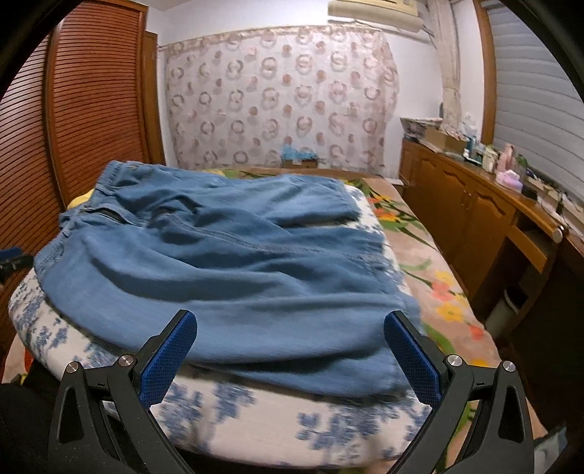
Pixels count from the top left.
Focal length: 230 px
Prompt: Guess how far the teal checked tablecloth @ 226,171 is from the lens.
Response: Can't see any teal checked tablecloth

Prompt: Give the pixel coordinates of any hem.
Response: 398,379

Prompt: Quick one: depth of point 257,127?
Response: 187.7 centimeters

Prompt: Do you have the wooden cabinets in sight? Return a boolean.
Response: True

